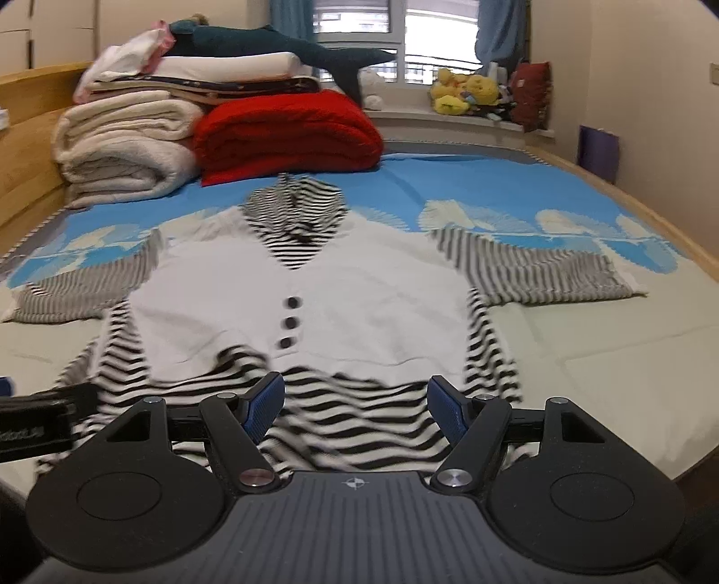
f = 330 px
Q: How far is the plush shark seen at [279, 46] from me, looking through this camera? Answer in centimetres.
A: 86.5
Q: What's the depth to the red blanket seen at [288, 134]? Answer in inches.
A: 33.9
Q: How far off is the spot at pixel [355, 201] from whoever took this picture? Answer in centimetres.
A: 76.0
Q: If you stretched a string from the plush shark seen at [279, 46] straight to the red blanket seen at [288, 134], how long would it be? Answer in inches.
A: 15.1
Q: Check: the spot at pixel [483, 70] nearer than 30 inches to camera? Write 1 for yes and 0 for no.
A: 0
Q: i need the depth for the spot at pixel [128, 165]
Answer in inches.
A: 32.4
